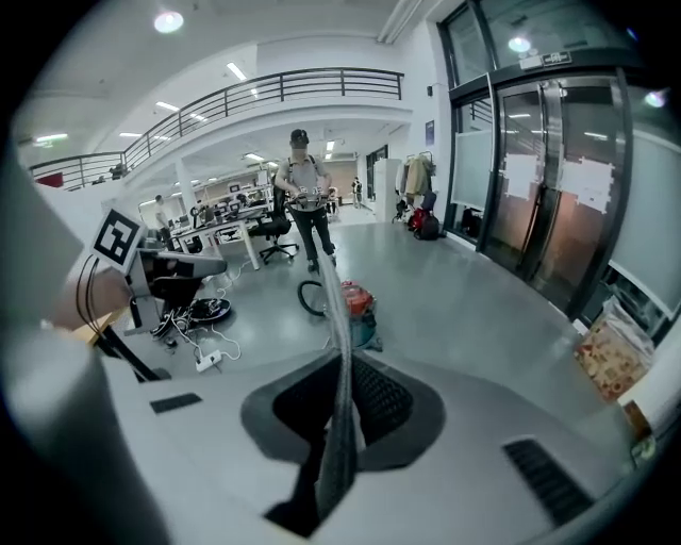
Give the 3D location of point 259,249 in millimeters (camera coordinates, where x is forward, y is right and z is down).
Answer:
(2929, -1747, -418)

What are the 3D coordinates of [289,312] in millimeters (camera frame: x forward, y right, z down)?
(1429, -536, 394)

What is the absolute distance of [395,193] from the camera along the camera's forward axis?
3.960 metres

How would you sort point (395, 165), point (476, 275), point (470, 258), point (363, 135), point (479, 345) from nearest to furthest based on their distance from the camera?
point (479, 345) → point (476, 275) → point (470, 258) → point (395, 165) → point (363, 135)

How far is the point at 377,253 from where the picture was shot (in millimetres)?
2397

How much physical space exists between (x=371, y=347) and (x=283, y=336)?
70.2cm

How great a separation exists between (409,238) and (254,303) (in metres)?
2.697

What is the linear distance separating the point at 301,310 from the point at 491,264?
2637 millimetres

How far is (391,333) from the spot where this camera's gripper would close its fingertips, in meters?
1.183

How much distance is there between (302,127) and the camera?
303.4 centimetres

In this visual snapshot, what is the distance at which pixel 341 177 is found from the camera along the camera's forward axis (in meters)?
7.213

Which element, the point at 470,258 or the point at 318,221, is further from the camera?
the point at 470,258

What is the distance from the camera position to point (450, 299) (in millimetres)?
1407

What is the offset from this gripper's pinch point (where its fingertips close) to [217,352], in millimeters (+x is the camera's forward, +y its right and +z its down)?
(891, -1038, 612)

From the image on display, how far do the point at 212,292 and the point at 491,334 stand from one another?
309.1cm

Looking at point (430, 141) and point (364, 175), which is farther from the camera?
point (364, 175)

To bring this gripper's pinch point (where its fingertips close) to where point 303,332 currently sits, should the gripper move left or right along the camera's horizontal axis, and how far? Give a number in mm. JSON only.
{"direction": "left", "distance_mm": 342}

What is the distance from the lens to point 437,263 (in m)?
2.023

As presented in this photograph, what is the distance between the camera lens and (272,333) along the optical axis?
1213mm

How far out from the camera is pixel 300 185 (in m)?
1.501

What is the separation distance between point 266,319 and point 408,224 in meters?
3.114

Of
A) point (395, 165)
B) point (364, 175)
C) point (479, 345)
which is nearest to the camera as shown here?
point (479, 345)

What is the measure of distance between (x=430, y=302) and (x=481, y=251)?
1732 mm

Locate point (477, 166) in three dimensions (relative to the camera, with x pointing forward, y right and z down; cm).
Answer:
(187.6, 210.4, -168.3)

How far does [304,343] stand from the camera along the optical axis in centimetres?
113.4

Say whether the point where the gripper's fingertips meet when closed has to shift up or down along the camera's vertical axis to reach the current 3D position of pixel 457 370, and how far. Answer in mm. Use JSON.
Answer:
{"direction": "down", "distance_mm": 602}

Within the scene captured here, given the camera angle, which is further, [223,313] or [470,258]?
[470,258]
